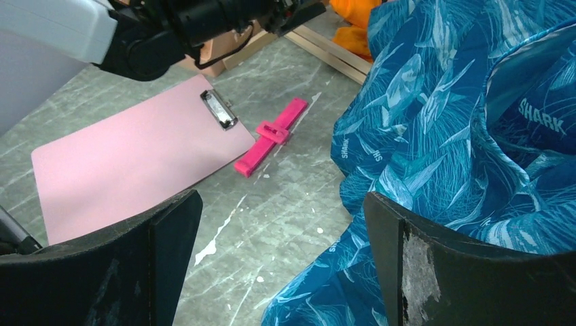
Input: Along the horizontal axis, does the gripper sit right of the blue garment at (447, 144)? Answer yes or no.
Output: No
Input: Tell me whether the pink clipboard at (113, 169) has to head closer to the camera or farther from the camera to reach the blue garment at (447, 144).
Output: Closer
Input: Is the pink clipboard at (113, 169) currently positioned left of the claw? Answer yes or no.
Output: Yes
